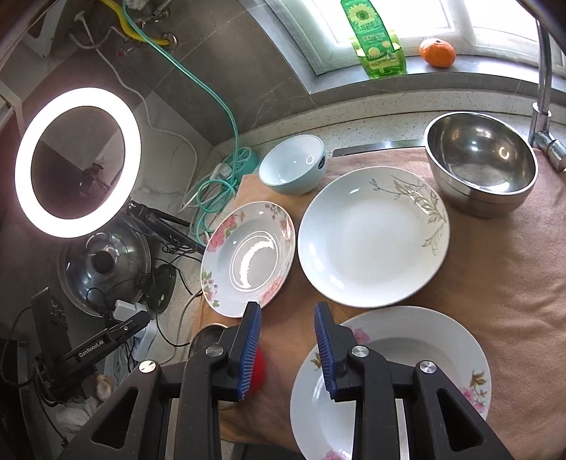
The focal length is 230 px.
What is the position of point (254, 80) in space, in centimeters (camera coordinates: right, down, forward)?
(-6.3, -33.6, 42.7)

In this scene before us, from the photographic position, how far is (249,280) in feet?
1.082

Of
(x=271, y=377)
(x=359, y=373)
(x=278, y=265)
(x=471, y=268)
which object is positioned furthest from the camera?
(x=278, y=265)

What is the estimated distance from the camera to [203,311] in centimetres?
35.1

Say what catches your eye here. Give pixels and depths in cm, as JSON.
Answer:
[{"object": "pink-flowered white plate", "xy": [424, 354], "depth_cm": 16.0}]

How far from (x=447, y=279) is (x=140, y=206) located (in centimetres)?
52.0

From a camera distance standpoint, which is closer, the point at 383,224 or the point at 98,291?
the point at 383,224

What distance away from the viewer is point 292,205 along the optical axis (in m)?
0.359

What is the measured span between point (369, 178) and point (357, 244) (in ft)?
0.303

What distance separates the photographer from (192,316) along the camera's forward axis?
0.413m

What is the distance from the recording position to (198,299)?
1.406 ft

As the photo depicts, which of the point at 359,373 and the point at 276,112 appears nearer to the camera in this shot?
the point at 359,373

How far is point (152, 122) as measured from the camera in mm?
485

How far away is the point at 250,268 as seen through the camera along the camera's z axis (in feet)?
1.113

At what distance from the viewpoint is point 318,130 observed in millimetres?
492

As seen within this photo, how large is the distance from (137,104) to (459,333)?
0.745m

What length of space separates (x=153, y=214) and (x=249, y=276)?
26.1 cm

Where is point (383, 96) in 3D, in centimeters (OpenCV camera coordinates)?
(19.8, -27.5, 36.9)
